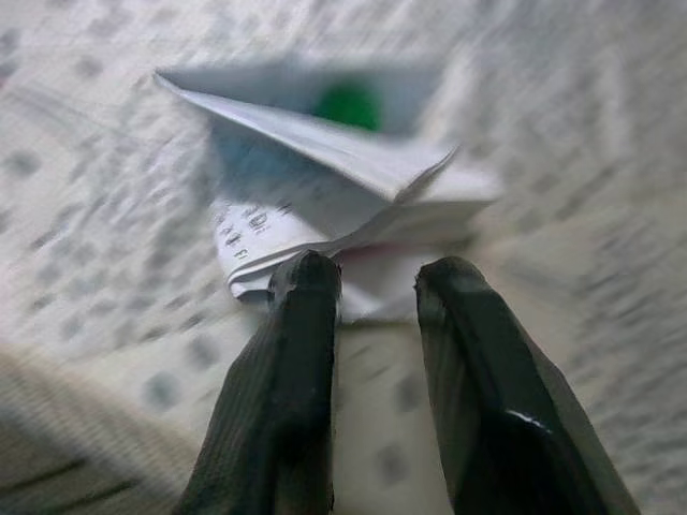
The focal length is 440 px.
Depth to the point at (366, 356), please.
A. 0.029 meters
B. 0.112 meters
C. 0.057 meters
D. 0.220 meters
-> B
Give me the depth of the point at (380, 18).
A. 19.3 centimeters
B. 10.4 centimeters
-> A
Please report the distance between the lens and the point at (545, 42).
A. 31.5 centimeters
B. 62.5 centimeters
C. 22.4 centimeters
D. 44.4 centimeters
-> C
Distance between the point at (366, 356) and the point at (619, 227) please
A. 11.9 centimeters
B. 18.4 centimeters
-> A
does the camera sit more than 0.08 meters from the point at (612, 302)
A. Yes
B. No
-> A
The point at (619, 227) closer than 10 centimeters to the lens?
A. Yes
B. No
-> B
